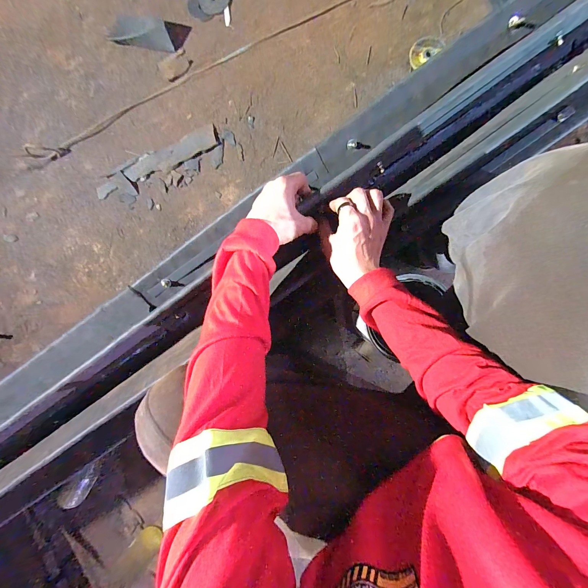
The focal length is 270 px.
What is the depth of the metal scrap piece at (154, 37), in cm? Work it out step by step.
Endpoints: (110, 27), (185, 40)
Real span ~ 20.6 cm
Apparent span = sqrt((185 - 110)**2 + (40 - 27)**2) = 76 px
Distance = focal length * real span / apparent span = 270 * 20.6 / 76 = 73.2 cm
